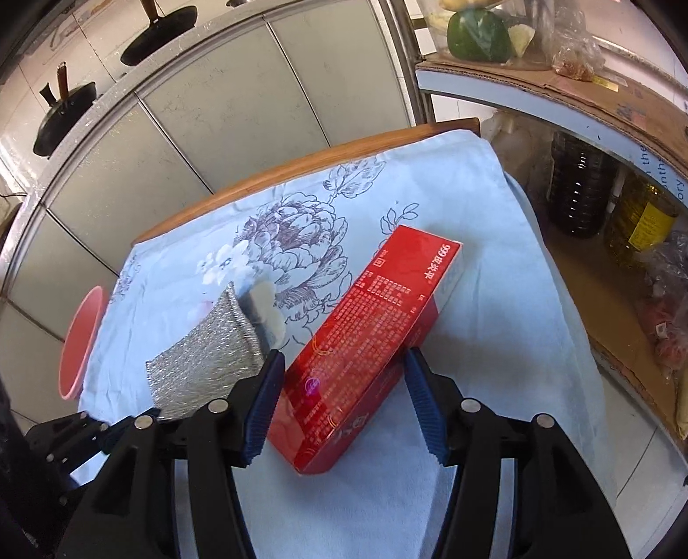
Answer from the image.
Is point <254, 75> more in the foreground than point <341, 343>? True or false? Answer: False.
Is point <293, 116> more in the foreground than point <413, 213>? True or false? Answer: False.
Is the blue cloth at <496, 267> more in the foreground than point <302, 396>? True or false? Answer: False.
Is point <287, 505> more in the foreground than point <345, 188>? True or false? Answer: True.
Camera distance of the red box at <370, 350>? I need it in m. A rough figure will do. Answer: 0.12
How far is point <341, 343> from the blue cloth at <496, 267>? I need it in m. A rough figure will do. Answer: 0.10
